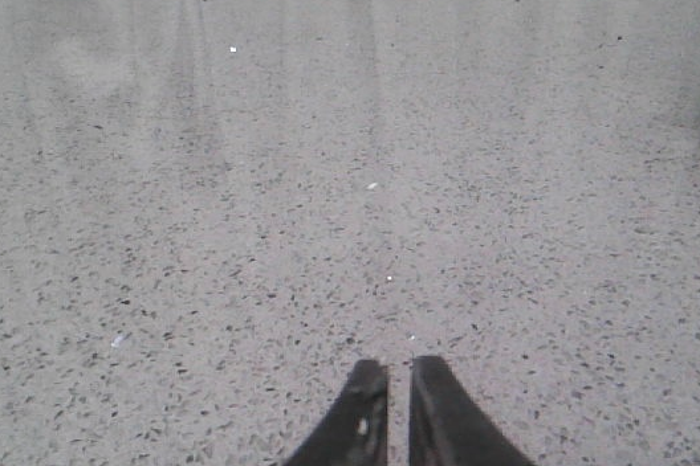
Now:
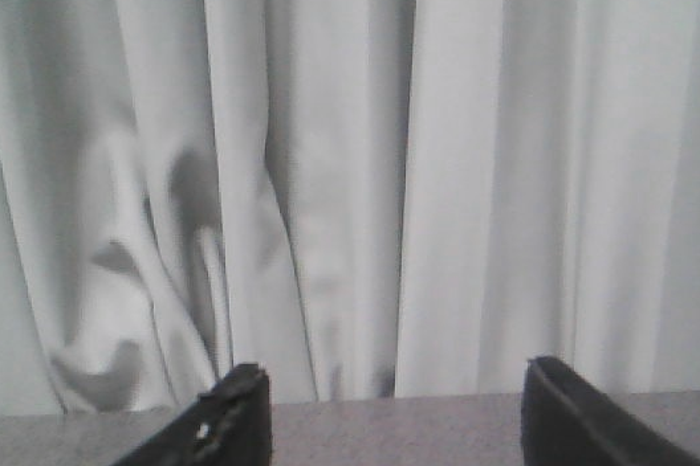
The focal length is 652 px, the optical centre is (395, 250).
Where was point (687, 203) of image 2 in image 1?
out of view
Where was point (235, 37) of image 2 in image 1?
out of view
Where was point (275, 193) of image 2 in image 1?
out of view
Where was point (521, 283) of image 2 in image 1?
out of view
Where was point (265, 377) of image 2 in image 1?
on the gripper
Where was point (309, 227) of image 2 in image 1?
out of view
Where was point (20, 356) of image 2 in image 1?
out of view
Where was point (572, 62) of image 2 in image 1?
out of view
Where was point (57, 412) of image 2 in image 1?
out of view
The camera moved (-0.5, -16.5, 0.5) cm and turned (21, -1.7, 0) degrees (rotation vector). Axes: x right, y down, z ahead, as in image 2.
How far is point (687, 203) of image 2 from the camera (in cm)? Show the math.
Match in image 1: out of view, so can't triangulate
Depth by eye: about 60.6 cm
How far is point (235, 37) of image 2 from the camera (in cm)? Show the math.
Match in image 1: out of view, so can't triangulate
Depth by eye: about 54.1 cm
